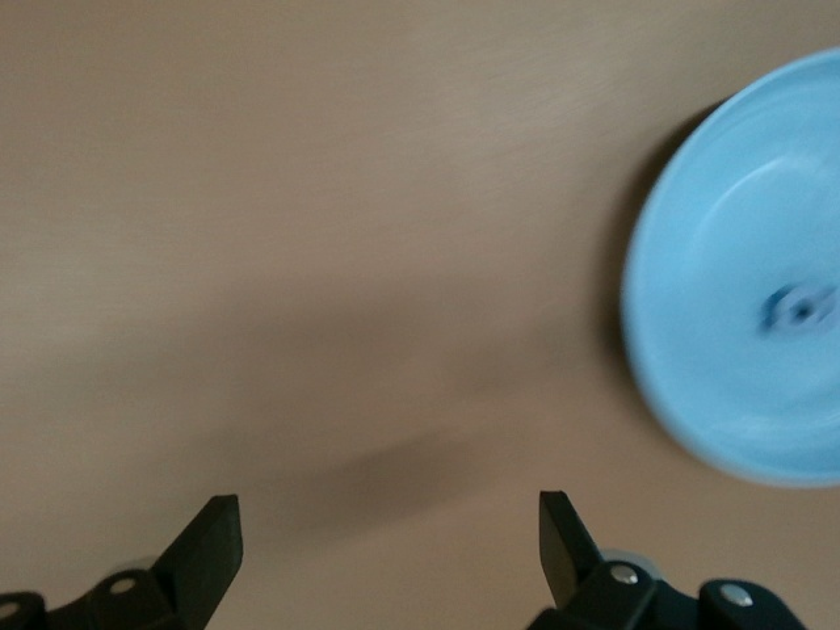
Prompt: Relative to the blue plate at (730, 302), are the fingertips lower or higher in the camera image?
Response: lower

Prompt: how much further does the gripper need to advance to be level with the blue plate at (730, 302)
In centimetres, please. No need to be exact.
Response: 9

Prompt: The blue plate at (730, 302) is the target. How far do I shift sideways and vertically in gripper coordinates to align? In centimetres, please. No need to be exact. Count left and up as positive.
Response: -17, 6

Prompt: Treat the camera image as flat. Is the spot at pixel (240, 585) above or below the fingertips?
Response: below

